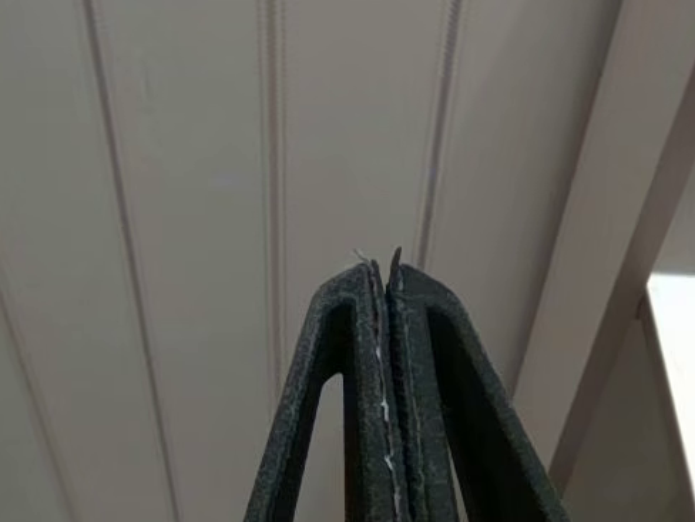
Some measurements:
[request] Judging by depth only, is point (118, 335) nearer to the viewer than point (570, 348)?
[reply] No.
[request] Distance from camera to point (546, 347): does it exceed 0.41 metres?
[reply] Yes.
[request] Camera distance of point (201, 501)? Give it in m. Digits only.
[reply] 0.984
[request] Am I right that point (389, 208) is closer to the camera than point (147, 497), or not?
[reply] Yes.
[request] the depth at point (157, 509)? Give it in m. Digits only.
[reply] 0.991
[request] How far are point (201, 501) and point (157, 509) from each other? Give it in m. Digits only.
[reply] 0.052
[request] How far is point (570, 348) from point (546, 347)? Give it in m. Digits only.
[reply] 0.087
